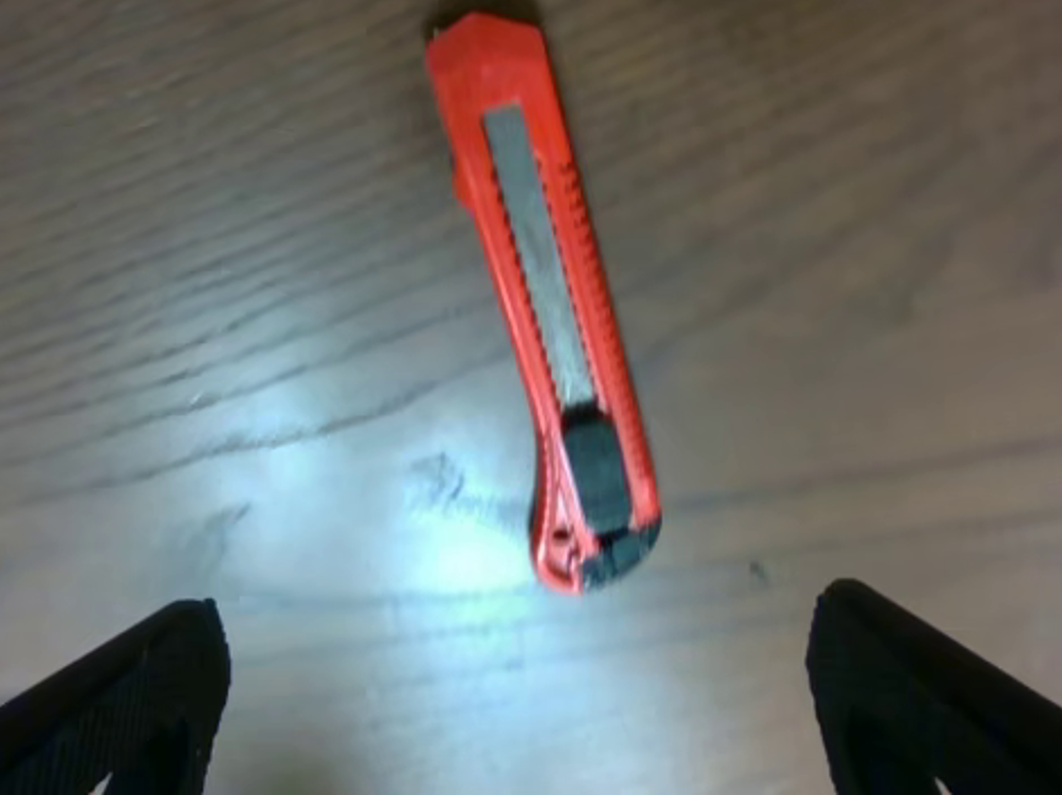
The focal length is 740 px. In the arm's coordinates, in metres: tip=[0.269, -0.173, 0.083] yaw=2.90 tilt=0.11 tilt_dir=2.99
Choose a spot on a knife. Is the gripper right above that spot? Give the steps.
Knife: at (545, 321)
Spot straight below the gripper: (464, 367)
Gap right in the image ≈ 0.019 m
Gap up in the image ≈ 0.015 m
Image right, in the arm's axes = (cos(yaw), sin(yaw)) = (cos(2.90), sin(2.90)) = (-0.971, 0.239)
Image up, in the arm's axes = (-sin(yaw), cos(yaw)) = (-0.239, -0.971)
Move = gap right * image right + gap up * image up = 0.019 * (-0.971, 0.239) + 0.015 * (-0.239, -0.971) = (-0.022, -0.010) m
New position = tip + move = (0.269, -0.173) + (-0.022, -0.010) = (0.247, -0.183) m
Length of the move = sqrt((-0.022)^2 + (-0.010)^2) = 0.024 m
Lined up (within 0.02 m)? 0.024 >= 0.02, so no
